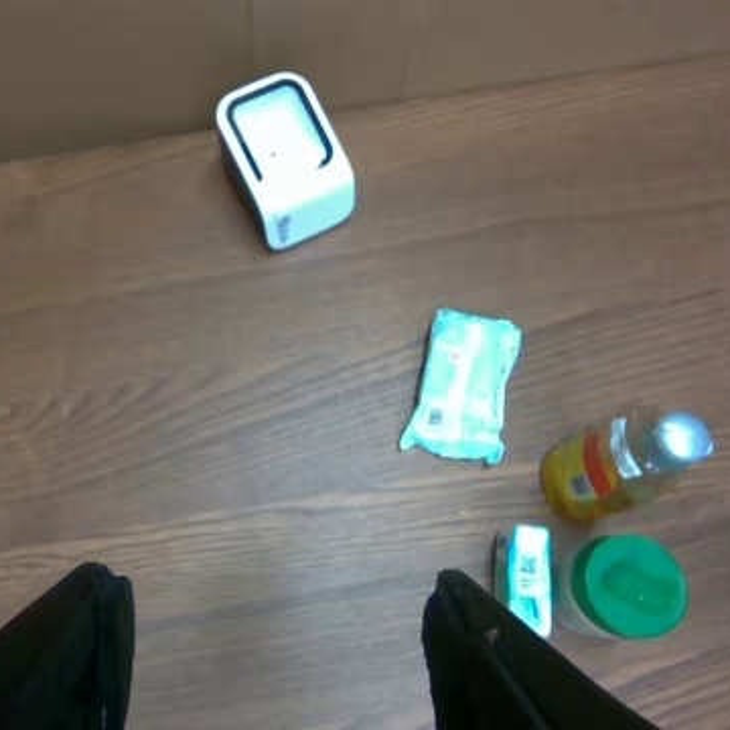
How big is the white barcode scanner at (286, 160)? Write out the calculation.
Physical size: about 13.8 cm
Opposite edges: (249, 85), (321, 231)
Size in the image = sqrt((321 - 249)^2 + (231 - 85)^2) = 163 px
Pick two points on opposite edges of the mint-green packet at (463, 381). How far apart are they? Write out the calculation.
Physical size: about 11.9 cm
Opposite edges: (450, 456), (476, 317)
Size in the image = sqrt((476 - 450)^2 + (456 - 317)^2) = 141 px
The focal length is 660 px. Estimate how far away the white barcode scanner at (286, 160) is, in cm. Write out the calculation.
Distance = focal length * physical size / size in the image = 660 * 13.8 / 163 = 55.9 cm
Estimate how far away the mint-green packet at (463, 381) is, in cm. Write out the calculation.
Distance = focal length * physical size / size in the image = 660 * 11.9 / 141 = 55.7 cm
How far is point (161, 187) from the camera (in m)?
0.636
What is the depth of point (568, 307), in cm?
58.6
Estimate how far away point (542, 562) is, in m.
0.464
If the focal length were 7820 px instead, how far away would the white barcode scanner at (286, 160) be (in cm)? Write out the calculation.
Distance = focal length * physical size / size in the image = 7820 * 13.8 / 163 = 662.1 cm
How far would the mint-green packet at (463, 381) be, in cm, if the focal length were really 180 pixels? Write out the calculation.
Distance = focal length * physical size / size in the image = 180 * 11.9 / 141 = 15.2 cm
